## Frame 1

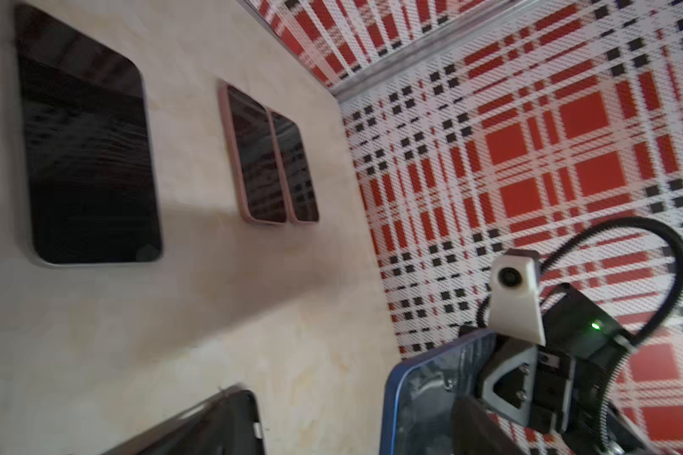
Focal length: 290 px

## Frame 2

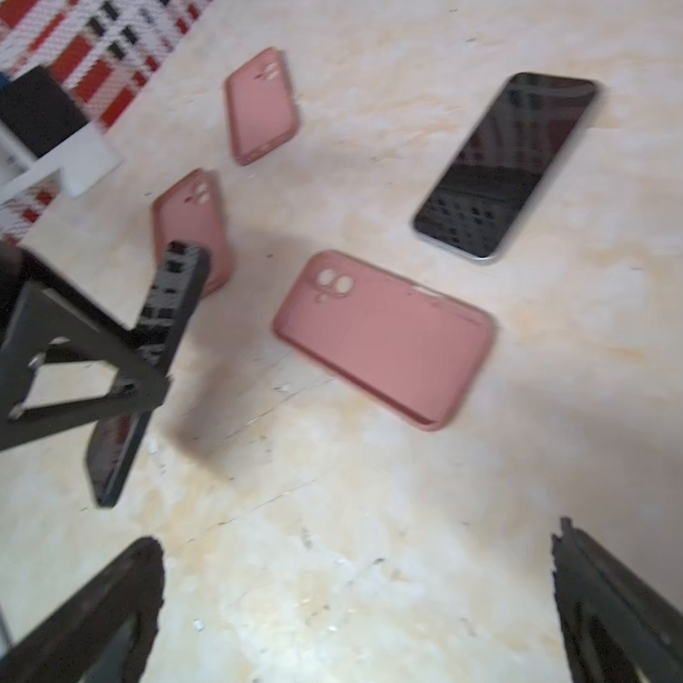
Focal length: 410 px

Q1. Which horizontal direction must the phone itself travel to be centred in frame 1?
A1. right

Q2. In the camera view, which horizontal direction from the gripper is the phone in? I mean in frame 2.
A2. right

